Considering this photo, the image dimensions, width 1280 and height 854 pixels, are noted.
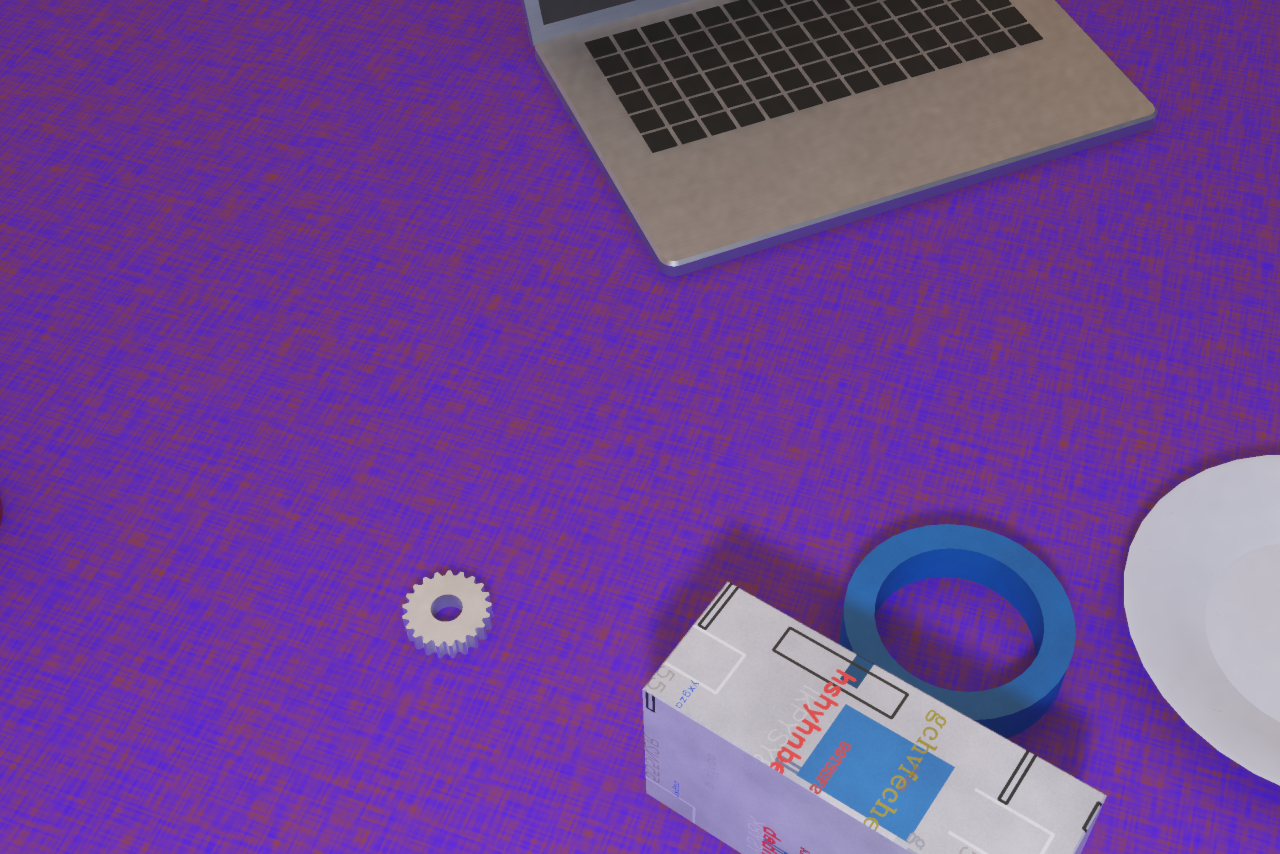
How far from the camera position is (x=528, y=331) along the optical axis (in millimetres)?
882

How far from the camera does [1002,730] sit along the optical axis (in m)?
0.71

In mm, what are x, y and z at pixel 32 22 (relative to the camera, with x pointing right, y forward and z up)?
(-397, 1061, 264)

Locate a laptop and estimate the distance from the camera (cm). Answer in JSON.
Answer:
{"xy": [817, 107], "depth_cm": 97.5}

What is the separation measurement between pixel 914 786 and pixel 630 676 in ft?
0.57

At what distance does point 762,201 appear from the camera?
925 mm

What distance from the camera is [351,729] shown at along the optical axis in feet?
2.40

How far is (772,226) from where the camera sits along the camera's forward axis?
912mm

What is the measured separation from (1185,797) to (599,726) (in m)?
0.26

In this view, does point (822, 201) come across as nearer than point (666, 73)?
Yes

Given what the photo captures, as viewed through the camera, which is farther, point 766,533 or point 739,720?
point 766,533

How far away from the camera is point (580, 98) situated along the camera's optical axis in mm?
984

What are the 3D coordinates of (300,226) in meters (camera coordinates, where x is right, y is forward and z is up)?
(-0.196, 0.937, 0.116)

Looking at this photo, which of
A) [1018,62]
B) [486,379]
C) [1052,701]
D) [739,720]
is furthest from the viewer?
[1018,62]

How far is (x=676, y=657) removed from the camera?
64.6 cm

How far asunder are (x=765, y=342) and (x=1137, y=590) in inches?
9.35

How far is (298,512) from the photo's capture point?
80.9 centimetres

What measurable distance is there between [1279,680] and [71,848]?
1.768ft
